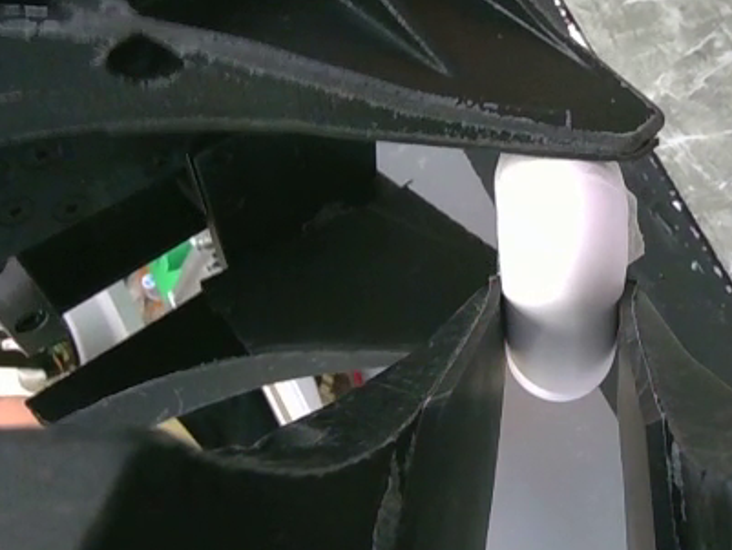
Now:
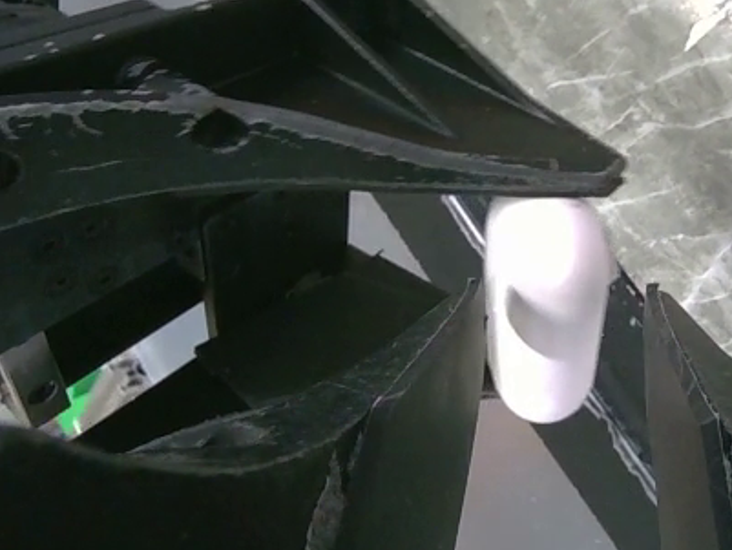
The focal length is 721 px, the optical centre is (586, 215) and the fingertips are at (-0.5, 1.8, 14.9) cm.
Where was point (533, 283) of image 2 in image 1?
[537, 264]
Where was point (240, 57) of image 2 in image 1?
out of view
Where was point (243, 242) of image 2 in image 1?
[246, 172]
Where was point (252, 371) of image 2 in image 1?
[256, 313]
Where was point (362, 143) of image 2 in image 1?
[325, 81]
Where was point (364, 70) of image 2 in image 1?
out of view
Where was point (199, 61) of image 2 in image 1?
out of view
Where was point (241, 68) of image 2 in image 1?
out of view
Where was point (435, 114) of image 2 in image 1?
[429, 44]
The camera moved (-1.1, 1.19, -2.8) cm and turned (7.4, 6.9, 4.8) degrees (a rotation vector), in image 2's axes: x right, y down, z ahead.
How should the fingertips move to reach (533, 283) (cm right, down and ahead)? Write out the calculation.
In image 1: (537, 264)
Lens distortion: small
Without the rotation = (537, 264) rotated by (-7.4, -6.9, -4.8) degrees = (455, 368)
Shift in y = 368 − 283 = 85 px
Pixels from centre = 368 − 215 = 153 px
Depth = (focal length × move down − pixels from centre × move ahead) / shift = (721 × 1.19 − 153 × (-2.8)) / 85 = (857.99 − (-428.4)) / 85 = 1286.39 / 85 = 15.1 cm
Right of the camera = (x − centre x) × depth / focal length = (533 − 586) × 15.1 / 721 = -1.1 cm
Down from the camera = (y − centre y) × depth / focal length = (283 − 215) × 15.1 / 721 = 1.4 cm
Offset = (right, down, depth) − fingertips = (-1.1, 1.4, 15.1) − (-0.5, 1.8, 14.9) = (-0.6, -0.4, 0.2) cm
Would the fingertips close on that exact spot? yes
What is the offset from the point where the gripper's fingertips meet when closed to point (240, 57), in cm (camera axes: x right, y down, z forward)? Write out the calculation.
In image 1: out of view, so can't triangulate
Estimated depth ≈ 14.7 cm
Right of the camera = (x − centre x) × depth / focal length = (240 − 586) × 14.7 / 721 = -7.1 cm
Down from the camera = (y − centre y) × depth / focal length = (57 − 215) × 14.7 / 721 = -3.2 cm
Offset = (right, down, depth) − fingertips = (-7.1, -3.2, 14.7) − (-0.5, 1.8, 14.9) = (-6.6, -5.0, -0.2) cm
Would the fingertips close on that exact spot? no
